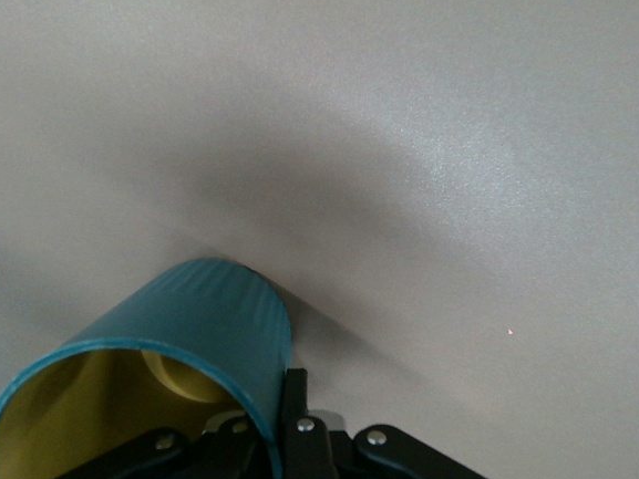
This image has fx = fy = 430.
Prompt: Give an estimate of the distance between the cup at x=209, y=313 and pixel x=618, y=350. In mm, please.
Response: Roughly 181 millimetres.

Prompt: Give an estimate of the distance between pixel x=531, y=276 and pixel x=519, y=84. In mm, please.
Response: Roughly 83 millimetres.

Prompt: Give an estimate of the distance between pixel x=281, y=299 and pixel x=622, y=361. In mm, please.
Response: Roughly 158 millimetres.

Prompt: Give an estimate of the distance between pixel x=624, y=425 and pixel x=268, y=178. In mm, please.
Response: Roughly 201 millimetres.

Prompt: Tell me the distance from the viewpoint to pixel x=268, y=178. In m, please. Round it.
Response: 0.19 metres.

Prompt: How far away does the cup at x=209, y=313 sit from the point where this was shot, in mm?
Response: About 143 millimetres from the camera.

